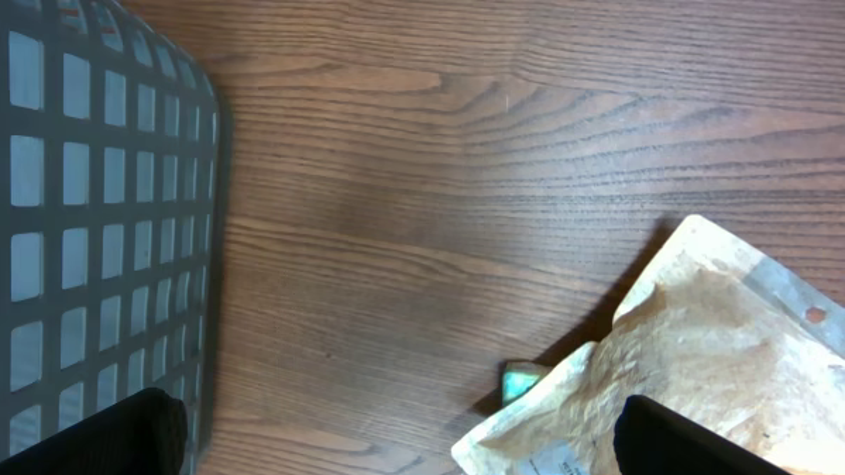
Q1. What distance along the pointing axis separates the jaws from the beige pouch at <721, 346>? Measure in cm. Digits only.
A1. 12.0

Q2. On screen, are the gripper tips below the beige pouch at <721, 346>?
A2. yes

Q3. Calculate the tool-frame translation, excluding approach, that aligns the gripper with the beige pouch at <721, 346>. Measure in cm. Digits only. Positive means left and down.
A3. [-17.0, 7.4]

